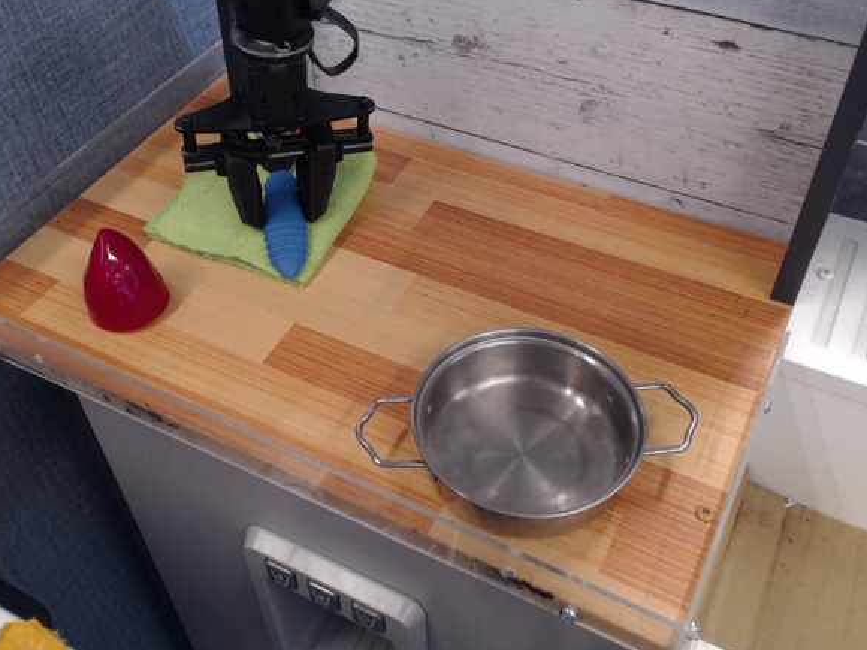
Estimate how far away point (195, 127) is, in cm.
45.0
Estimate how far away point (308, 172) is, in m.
0.48
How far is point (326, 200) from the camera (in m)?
0.50
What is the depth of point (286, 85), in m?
0.44
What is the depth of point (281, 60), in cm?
42.0
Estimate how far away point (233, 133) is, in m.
0.45
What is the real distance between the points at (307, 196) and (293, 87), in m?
0.08
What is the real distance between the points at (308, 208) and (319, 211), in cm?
0.8
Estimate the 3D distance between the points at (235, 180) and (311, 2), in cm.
10.3
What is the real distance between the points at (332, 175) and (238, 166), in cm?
5.1
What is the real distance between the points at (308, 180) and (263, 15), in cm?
10.1
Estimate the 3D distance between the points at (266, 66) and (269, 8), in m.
0.03
